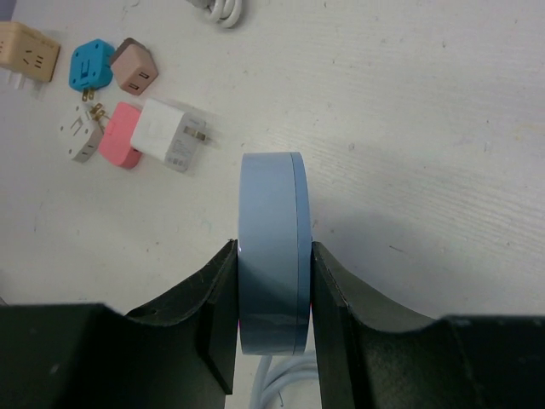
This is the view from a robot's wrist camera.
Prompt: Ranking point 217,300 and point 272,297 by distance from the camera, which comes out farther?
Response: point 272,297

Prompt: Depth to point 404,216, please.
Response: 9.2 in

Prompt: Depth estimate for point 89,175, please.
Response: 15.9 in

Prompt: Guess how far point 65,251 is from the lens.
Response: 16.1 in

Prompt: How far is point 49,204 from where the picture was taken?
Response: 17.2 in

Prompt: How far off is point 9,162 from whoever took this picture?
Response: 19.6 in

